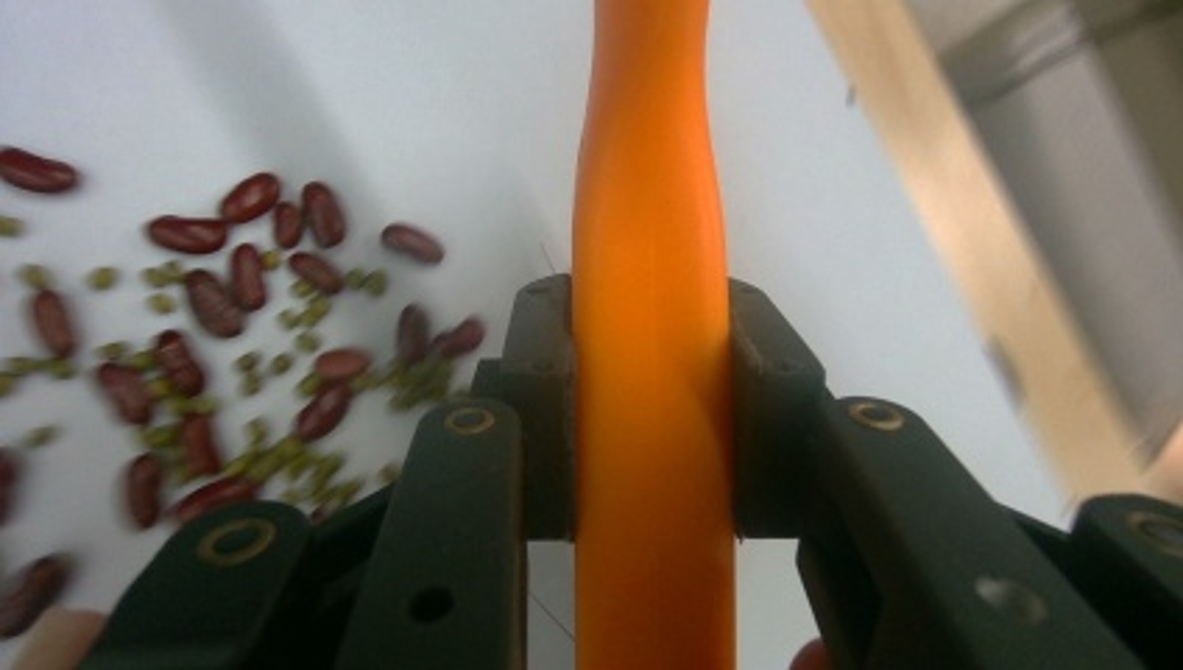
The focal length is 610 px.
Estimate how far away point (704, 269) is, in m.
0.08
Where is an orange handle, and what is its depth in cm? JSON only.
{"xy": [654, 537], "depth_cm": 7.5}
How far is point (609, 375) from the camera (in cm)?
7.6
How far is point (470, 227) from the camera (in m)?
0.17
